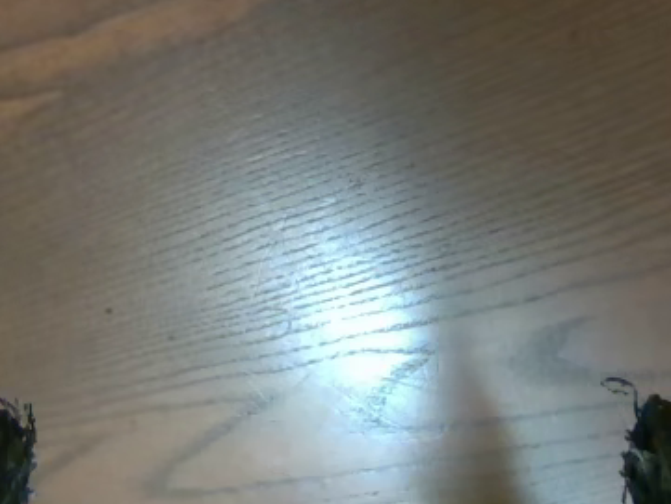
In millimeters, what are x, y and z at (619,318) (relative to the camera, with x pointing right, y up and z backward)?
(135, -32, -291)

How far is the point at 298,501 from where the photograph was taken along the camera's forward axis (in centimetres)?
35.6

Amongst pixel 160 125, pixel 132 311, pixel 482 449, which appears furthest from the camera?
pixel 482 449

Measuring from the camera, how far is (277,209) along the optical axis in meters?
0.28

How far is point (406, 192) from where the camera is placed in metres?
0.27

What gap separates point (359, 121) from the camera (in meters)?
0.26

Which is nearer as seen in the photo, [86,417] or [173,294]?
[173,294]

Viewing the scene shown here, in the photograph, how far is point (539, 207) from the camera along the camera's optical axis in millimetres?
269

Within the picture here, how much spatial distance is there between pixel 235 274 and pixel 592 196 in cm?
16.6

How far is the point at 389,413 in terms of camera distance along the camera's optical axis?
32.4cm

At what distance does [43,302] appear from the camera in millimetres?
305

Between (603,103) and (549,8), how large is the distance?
4.5 centimetres

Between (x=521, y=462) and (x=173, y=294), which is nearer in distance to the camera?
(x=173, y=294)

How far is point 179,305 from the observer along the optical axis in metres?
0.30

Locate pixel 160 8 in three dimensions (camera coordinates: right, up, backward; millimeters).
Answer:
(-71, 99, -239)

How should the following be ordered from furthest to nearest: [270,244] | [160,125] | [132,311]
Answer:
[132,311] > [270,244] > [160,125]

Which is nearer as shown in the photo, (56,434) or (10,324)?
(10,324)

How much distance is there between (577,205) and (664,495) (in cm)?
19.7

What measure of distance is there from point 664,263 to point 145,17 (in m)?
0.25

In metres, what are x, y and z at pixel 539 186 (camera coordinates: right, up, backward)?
(0.089, 0.028, -0.264)

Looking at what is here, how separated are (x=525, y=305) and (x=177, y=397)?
0.617 feet

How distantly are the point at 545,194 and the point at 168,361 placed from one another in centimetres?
20.5

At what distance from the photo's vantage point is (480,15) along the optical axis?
0.772 ft
